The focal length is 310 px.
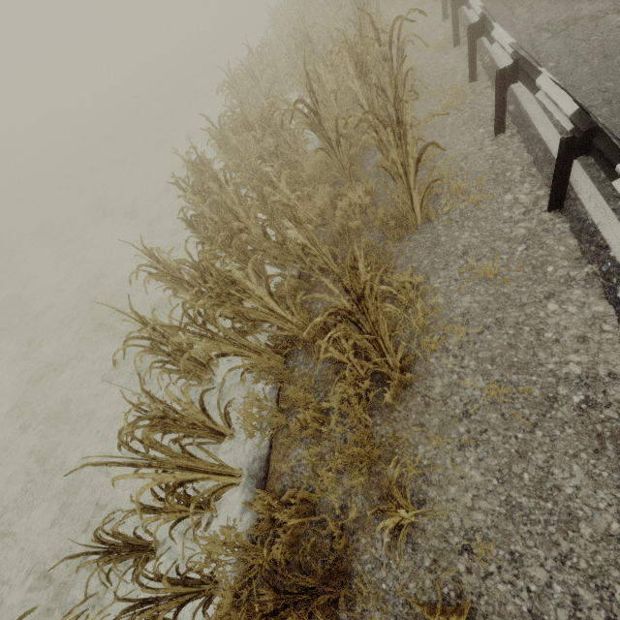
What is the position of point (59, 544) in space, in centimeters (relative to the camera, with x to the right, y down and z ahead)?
(-374, 350, 462)

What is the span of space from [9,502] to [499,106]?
1052 centimetres

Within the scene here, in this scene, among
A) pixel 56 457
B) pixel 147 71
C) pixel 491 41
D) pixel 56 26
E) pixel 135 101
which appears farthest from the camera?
pixel 56 26

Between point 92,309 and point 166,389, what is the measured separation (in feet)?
23.6

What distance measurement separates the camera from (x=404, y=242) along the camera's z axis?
436cm

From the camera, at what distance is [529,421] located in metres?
2.63

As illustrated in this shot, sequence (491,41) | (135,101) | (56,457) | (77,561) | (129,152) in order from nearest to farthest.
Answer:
(77,561), (491,41), (56,457), (129,152), (135,101)

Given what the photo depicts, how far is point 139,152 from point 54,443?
1690 cm

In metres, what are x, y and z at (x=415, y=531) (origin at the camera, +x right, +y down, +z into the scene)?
(0.86, 1.81, 2.54)

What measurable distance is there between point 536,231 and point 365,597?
4022mm

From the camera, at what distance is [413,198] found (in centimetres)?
412

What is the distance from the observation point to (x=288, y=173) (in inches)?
203

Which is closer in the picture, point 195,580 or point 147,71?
point 195,580

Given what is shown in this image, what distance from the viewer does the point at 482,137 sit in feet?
16.2

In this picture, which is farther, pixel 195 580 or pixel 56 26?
pixel 56 26

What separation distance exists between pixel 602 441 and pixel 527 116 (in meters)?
4.54

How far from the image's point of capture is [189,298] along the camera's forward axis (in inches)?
145

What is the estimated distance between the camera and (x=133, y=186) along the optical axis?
554 inches

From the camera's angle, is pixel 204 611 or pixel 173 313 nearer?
pixel 204 611

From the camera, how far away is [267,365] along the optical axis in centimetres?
386

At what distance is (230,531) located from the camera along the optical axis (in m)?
2.57

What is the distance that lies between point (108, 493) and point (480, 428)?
210 inches
